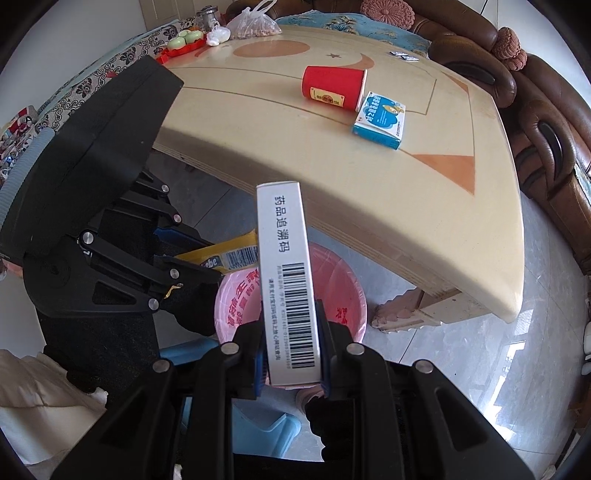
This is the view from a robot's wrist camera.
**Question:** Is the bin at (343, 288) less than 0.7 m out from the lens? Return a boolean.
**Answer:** true

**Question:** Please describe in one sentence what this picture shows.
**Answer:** A black gripper holds a white box with a barcode above a pink bin, beside a cream-coloured table bearing a red cup and a blue and white box, with brown leather sofas in the background.

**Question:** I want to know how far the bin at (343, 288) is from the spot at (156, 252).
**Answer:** 0.325 m

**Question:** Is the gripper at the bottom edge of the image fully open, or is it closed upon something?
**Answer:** The gripper is closed upon a white box.

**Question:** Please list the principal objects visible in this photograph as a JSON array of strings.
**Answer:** ["table", "red cup", "blue and white box", "white box with a barcode", "yellow package with a barcode", "pink bin", "blue plastic stool", "clear plastic bag", "red tray", "brown leather sofa", "round cushions", "black grippers"]

